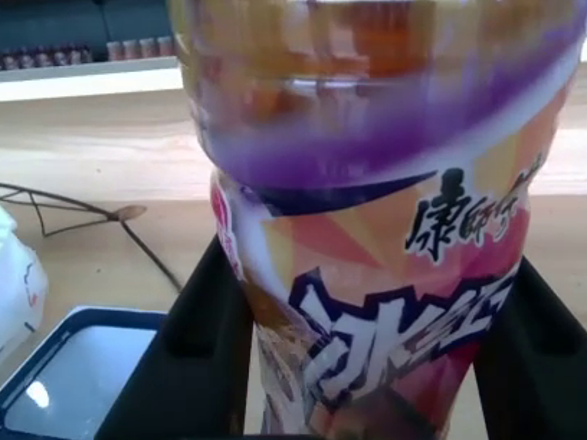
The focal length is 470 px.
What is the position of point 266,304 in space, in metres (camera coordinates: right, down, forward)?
(-0.005, 0.015, 0.086)

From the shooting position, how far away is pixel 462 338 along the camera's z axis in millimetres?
83

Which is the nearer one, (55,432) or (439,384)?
(439,384)

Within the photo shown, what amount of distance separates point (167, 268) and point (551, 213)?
0.385m

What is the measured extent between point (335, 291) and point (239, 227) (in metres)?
0.019

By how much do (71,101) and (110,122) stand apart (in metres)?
0.052

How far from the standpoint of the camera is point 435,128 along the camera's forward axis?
61 mm

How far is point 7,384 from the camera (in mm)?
242

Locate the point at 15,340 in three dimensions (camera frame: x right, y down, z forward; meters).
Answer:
(-0.203, 0.088, 0.352)

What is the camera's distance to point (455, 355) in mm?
85

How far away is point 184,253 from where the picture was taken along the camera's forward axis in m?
0.489

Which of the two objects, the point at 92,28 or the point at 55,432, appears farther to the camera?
the point at 92,28

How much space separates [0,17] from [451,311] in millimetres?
2415

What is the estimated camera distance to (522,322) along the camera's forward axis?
84 mm

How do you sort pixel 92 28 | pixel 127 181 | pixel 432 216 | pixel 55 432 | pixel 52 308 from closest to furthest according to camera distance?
pixel 432 216, pixel 55 432, pixel 52 308, pixel 127 181, pixel 92 28

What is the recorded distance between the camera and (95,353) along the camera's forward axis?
0.254 m

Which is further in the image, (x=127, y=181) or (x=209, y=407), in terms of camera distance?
(x=127, y=181)

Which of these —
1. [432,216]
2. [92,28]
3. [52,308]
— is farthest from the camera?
[92,28]

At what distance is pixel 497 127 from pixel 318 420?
0.066 metres

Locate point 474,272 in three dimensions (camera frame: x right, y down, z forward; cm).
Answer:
(3.0, 0.9, 7.5)

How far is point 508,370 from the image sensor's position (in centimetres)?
8.0

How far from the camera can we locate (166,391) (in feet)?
0.241

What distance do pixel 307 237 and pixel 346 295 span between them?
1.2 centimetres
